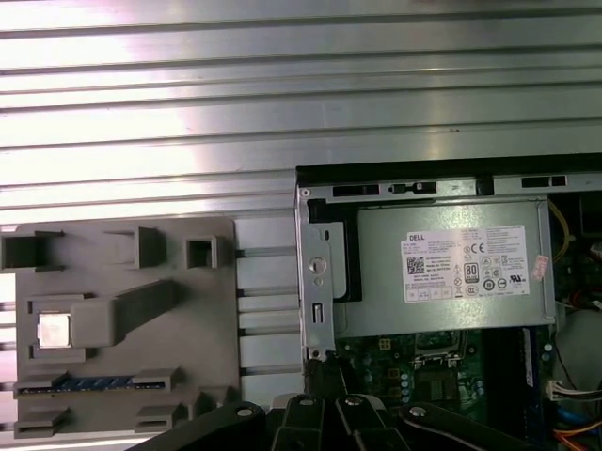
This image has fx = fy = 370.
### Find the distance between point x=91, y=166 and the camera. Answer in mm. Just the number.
381

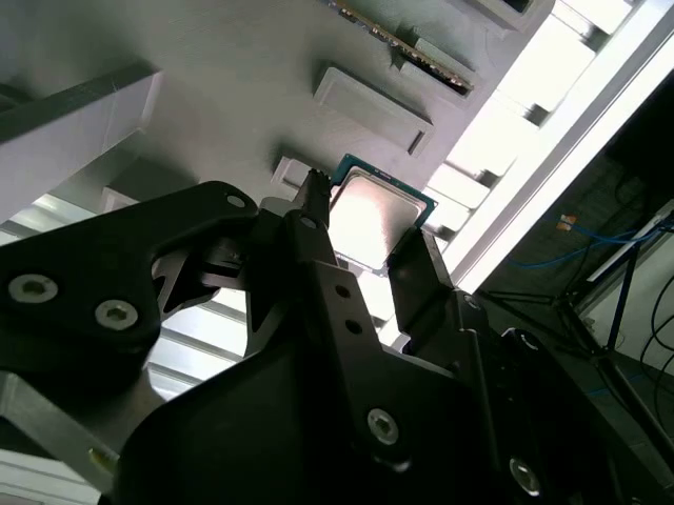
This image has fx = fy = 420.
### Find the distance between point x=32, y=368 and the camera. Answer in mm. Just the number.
62

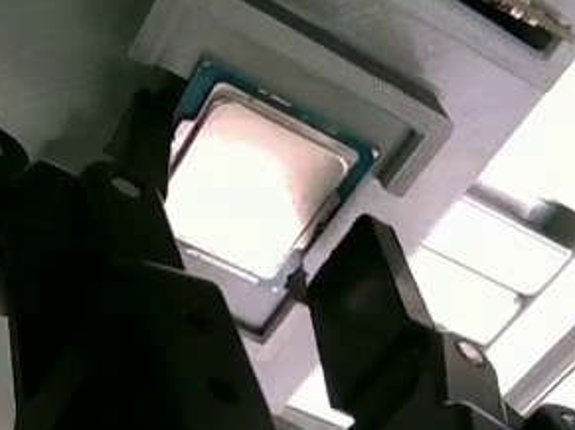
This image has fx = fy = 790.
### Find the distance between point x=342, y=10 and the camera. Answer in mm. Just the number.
145

